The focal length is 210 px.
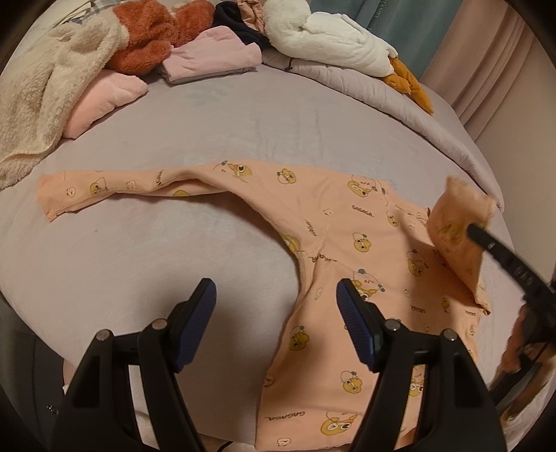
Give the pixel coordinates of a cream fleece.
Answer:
[45,90]

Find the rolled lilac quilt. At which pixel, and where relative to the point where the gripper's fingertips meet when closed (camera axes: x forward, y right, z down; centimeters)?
(399, 103), offset (36.3, 36.9, -41.4)

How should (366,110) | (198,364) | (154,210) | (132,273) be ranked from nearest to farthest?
(198,364)
(132,273)
(154,210)
(366,110)

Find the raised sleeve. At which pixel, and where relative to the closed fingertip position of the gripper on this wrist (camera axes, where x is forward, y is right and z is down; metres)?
(455, 226), offset (0.053, 0.204, -0.037)

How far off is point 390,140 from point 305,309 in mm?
458

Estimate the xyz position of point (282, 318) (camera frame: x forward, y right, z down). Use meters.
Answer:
(0.174, 0.003, 0.078)

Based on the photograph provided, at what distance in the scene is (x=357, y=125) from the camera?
41.7 centimetres

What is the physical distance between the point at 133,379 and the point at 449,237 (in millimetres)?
352

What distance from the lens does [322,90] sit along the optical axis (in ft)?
1.596

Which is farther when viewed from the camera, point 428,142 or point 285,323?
point 428,142

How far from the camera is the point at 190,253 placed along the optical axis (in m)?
0.182

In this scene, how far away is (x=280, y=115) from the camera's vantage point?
0.347 meters

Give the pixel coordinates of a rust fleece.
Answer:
(145,41)

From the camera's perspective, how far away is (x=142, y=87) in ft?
0.911

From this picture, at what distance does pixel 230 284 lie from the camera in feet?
0.584

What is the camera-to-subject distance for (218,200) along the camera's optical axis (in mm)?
220

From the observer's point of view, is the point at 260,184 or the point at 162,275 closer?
the point at 162,275

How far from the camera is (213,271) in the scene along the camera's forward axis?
0.180m

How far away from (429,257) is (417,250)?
3.1cm

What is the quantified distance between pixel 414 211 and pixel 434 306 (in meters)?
0.160

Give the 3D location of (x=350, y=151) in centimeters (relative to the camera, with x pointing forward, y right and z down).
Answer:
(34.4, 12.5, -13.4)

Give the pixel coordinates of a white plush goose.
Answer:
(330, 39)
